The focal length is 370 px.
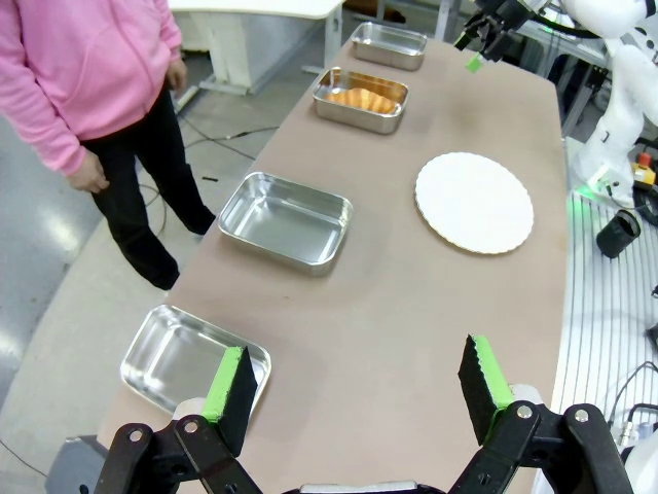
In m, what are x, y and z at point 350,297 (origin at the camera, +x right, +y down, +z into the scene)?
(0.031, 0.066, 0.540)

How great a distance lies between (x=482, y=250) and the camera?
56.8cm

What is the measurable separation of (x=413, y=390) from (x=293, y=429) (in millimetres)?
168

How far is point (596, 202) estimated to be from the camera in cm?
83.8

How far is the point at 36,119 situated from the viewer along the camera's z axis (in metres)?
0.565

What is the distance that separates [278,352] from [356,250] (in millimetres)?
198

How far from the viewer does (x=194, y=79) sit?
2.266 m

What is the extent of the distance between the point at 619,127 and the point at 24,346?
7.903 ft

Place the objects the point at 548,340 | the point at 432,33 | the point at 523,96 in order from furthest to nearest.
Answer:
the point at 432,33
the point at 523,96
the point at 548,340

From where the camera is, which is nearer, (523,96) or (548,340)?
(548,340)

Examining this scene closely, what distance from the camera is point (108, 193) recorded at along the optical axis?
941mm

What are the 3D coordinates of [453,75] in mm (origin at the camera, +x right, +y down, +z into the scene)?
(319, -450, 843)

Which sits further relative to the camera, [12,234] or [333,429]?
[12,234]

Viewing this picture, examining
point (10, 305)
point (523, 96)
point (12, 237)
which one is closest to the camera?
point (523, 96)

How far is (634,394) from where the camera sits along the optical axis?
57.6 cm

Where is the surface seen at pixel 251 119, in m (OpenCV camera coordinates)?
(-0.449, -0.768, 2.043)

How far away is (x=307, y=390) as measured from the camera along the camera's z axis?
471 millimetres

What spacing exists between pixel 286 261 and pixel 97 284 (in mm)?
1436

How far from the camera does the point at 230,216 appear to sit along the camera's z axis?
1.841 ft

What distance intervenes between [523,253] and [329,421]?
421 mm

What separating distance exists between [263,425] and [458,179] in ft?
1.714

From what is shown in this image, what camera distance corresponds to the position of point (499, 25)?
20.06 inches

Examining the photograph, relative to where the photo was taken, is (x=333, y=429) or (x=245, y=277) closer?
(x=333, y=429)
